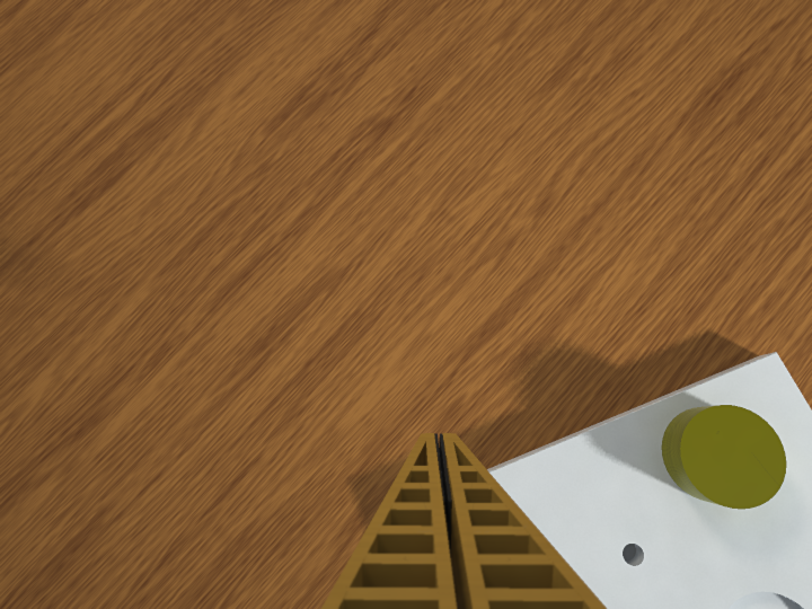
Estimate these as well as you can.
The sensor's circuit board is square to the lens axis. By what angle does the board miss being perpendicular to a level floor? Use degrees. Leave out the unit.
75
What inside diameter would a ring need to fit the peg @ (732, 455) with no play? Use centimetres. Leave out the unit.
4.5
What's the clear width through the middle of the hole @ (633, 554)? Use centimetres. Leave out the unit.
1.0
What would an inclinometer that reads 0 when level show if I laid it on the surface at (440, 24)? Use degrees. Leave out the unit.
0
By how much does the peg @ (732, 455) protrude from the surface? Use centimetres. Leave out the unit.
2.1
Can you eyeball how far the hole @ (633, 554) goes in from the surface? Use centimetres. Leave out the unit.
1.1
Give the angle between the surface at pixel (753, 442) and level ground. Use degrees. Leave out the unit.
0
